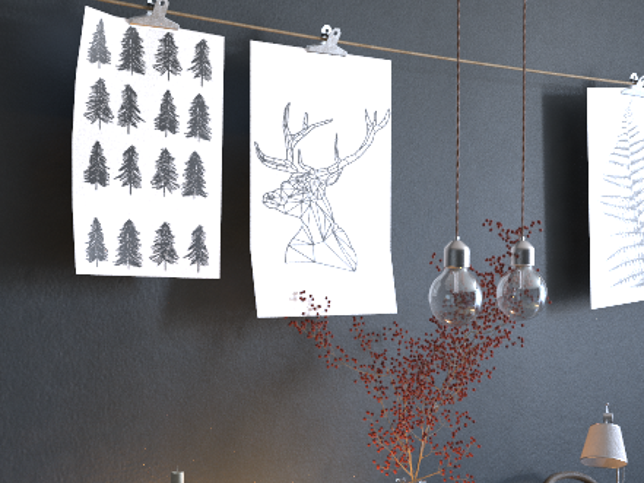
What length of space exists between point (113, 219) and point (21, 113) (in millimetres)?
295

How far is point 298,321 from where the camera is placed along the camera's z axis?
10.7 ft

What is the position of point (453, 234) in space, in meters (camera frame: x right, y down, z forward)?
(0.37, -0.02, 3.63)

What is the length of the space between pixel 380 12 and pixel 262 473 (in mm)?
1241

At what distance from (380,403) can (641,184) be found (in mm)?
1198

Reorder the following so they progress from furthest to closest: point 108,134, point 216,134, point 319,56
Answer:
point 319,56
point 216,134
point 108,134

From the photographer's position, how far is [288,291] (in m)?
3.09

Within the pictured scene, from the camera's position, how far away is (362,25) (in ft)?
11.1

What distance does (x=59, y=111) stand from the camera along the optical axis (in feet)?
9.21

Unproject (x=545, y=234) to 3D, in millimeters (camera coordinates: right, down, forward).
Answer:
(668, -21, 3892)

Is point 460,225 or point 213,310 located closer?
point 213,310

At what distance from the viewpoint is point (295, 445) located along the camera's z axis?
3249 millimetres

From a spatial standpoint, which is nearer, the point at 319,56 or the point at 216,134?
the point at 216,134

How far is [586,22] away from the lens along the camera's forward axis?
13.2ft

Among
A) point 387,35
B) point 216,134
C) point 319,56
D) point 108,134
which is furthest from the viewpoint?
point 387,35

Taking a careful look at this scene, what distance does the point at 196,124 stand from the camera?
2.93 meters

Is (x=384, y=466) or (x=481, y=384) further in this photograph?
(x=481, y=384)

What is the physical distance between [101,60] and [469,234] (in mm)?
1319

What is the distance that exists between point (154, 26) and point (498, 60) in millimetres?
1251

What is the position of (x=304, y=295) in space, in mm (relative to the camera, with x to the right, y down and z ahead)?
(-42, 131, 3118)

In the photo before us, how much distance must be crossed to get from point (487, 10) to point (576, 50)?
0.41m

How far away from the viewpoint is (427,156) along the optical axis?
356 centimetres

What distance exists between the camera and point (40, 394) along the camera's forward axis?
2774 millimetres
